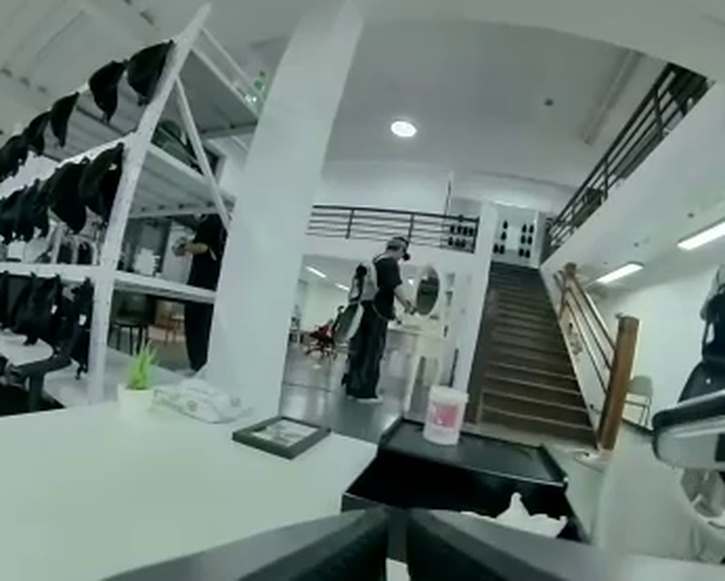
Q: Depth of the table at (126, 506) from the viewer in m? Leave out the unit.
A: 0.24
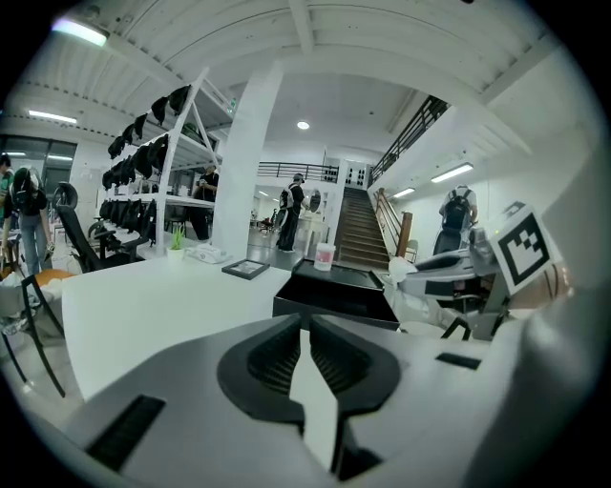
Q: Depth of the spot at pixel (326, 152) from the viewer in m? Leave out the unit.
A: 5.69
